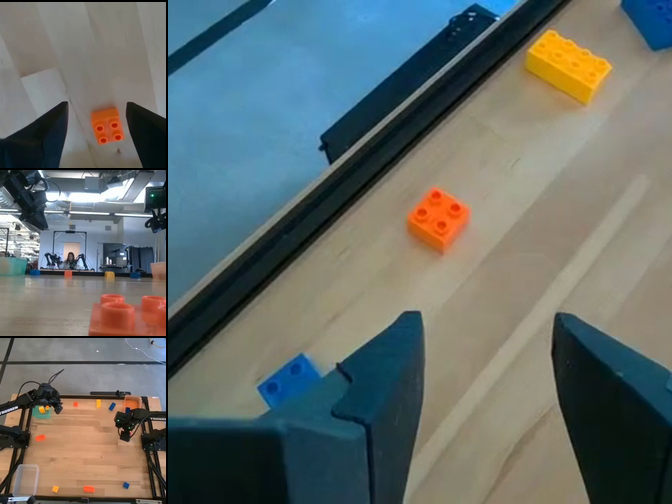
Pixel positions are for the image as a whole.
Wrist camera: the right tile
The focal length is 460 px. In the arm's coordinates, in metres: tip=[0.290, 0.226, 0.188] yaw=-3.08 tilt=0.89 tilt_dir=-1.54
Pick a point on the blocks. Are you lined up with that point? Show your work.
Blocks: at (437, 219)
Where the gripper would land if lowered vertically: (452, 451)
Error right in the picture ≈ -0.012 m
Error up in the picture ≈ 0.143 m
Picture right, in the arm's axes = (cos(yaw), sin(yaw)) = (cos(-3.08), sin(-3.08)) = (-0.998, -0.062)
Picture up, in the arm's axes = (-sin(yaw), cos(yaw)) = (0.062, -0.998)
Move = error right × picture right + error up × picture up = -0.012 × (-0.998, -0.062) + 0.143 × (0.062, -0.998) = (0.021, -0.142) m
New position = tip + move = (0.290, 0.226) + (0.021, -0.142) = (0.311, 0.084) m
Distance to move = √(0.021² + (-0.142)²) = 0.144 m
Lined up (within 0.02 m)? 0.144 ≥ 0.02, so no
